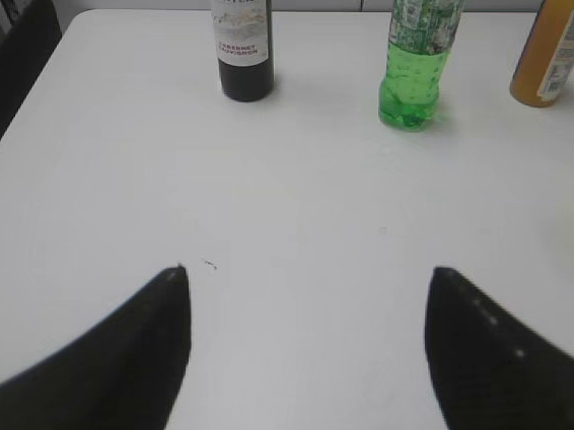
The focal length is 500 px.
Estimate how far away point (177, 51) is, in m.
0.613
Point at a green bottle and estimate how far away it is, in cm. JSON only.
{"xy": [414, 45], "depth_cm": 44.6}
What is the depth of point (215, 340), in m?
0.358
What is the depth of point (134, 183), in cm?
46.1
